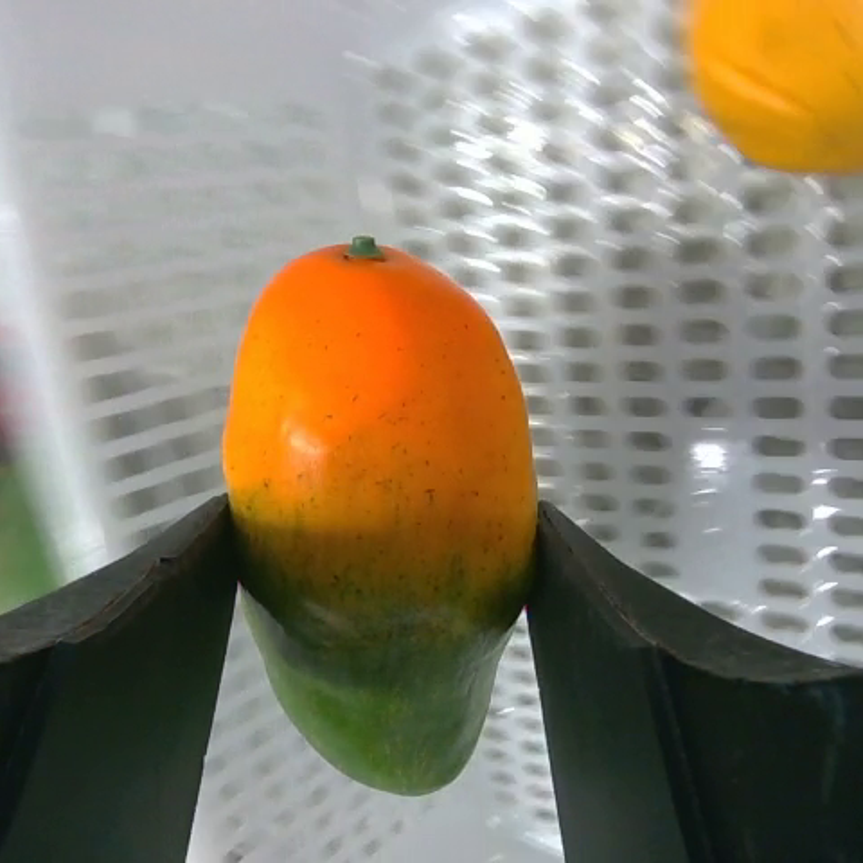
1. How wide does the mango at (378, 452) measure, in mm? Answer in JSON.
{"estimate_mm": 53}
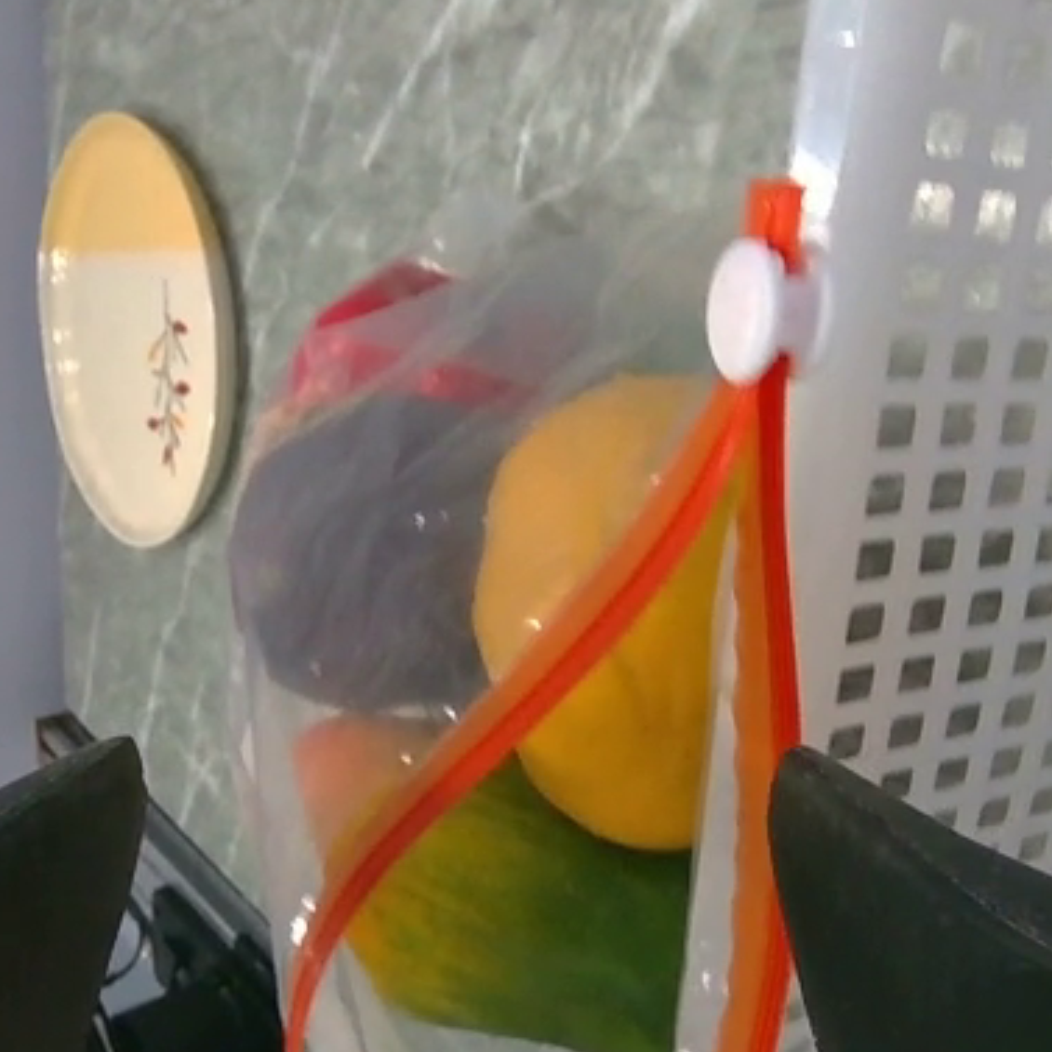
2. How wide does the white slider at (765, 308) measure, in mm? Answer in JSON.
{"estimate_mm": 16}
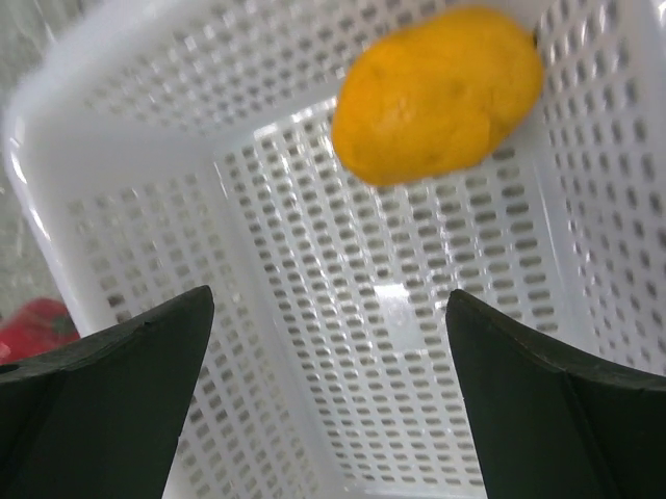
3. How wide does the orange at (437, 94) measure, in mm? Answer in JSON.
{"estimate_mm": 59}
